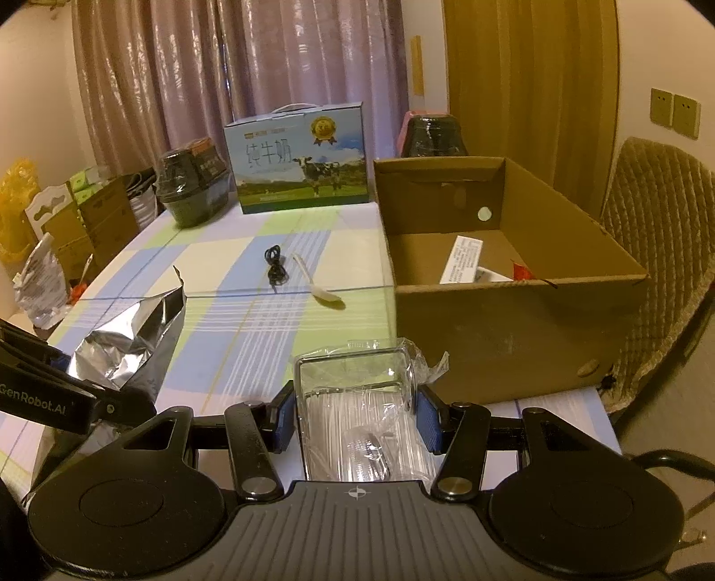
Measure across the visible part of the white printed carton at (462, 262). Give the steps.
Actual size ~ 2.8 cm
Edges: (447, 259), (478, 266)
Apparent size = sqrt((478 - 447)**2 + (266 - 259)**2) = 32 px
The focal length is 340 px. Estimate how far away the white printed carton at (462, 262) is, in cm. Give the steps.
Distance from the camera = focal length * actual size / apparent size = 340 * 2.8 / 32 = 29.7 cm
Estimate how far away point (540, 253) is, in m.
0.384
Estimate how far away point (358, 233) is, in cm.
54.9
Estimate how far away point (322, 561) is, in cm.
3.9
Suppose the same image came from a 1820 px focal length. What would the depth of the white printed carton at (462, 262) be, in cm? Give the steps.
Distance from the camera = focal length * actual size / apparent size = 1820 * 2.8 / 32 = 159.2 cm
